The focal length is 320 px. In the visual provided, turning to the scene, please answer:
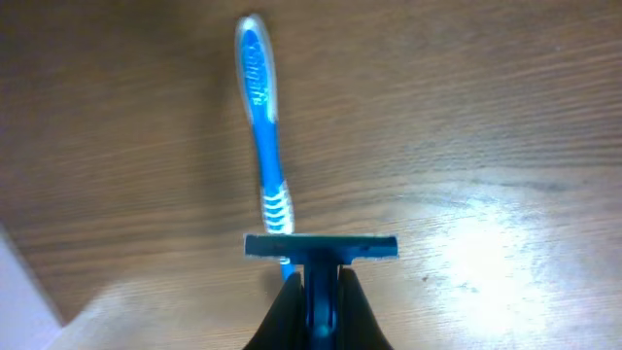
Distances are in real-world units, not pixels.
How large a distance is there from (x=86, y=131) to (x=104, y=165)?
2.0 cm

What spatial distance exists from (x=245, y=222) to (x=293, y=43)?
101mm

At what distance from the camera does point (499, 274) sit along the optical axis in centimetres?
18.7

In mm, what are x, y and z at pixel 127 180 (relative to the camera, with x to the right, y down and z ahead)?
(-103, 4, 179)

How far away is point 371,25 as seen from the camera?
144 mm

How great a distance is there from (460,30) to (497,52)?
0.80 inches

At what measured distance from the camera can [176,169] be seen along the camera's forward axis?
6.89 inches

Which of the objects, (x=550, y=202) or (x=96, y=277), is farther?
(x=96, y=277)

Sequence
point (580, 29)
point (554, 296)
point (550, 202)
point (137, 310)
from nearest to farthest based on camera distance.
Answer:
point (580, 29) → point (550, 202) → point (554, 296) → point (137, 310)

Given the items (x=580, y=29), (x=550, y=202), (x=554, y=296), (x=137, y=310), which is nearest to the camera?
(x=580, y=29)

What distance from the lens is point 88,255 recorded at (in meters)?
0.199

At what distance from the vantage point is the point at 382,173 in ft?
0.553

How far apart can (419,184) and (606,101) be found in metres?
0.094

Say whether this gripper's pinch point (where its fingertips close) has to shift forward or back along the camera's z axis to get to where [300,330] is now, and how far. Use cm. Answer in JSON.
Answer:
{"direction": "back", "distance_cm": 1.8}

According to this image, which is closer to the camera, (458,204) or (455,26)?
(455,26)

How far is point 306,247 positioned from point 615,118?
17.1cm

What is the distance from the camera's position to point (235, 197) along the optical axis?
0.587 ft

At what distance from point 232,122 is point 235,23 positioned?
4.7 centimetres

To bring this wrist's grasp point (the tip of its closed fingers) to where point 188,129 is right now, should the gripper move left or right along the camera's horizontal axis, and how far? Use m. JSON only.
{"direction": "left", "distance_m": 0.063}

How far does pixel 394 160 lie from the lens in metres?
0.166

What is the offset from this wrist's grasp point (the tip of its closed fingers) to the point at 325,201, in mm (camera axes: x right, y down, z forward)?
(10, -19, 82)

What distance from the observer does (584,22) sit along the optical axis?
13.9 centimetres

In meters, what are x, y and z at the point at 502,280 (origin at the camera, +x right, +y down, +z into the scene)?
(0.117, 0.064, 0.188)

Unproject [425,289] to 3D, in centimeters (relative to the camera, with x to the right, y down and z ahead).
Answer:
(7.2, 7.1, 19.3)

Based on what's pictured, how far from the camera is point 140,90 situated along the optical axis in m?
0.161

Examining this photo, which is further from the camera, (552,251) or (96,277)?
(96,277)

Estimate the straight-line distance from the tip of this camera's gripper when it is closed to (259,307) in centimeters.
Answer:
12.7
